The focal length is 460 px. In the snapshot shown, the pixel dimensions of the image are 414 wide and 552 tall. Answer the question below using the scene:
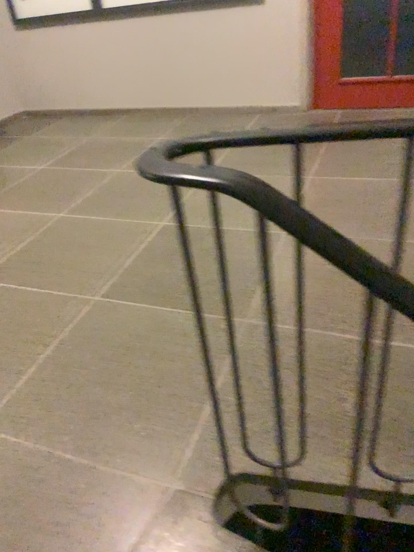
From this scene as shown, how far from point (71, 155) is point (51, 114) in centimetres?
141

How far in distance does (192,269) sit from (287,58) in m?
2.67

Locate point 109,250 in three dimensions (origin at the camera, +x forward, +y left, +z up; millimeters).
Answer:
(2305, 485, 101)

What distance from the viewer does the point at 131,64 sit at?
4230mm

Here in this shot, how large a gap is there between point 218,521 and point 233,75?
143 inches

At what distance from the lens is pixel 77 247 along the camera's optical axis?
236 cm

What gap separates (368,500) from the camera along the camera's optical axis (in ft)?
3.94

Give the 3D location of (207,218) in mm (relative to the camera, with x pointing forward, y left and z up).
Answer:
(2432, -5, 278)

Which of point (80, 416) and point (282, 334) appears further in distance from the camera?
point (282, 334)

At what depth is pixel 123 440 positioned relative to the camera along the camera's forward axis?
4.42 feet

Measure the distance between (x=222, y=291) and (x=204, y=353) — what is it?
42 centimetres

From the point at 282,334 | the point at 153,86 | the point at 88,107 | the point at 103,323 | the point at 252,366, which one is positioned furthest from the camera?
the point at 88,107

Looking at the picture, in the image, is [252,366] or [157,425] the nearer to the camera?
[157,425]

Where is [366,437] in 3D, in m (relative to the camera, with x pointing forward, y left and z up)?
(1.29, -0.45, -0.48)

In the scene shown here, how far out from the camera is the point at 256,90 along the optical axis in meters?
3.92

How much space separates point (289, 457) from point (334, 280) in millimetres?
829

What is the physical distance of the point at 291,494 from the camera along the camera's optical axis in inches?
48.7

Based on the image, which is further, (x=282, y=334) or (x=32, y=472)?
(x=282, y=334)

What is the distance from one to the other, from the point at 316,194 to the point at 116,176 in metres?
1.39

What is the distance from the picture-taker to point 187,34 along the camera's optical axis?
154 inches

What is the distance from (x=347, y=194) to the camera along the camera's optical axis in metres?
2.51

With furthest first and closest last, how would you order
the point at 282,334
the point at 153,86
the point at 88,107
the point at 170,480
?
the point at 88,107, the point at 153,86, the point at 282,334, the point at 170,480

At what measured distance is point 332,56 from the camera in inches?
143
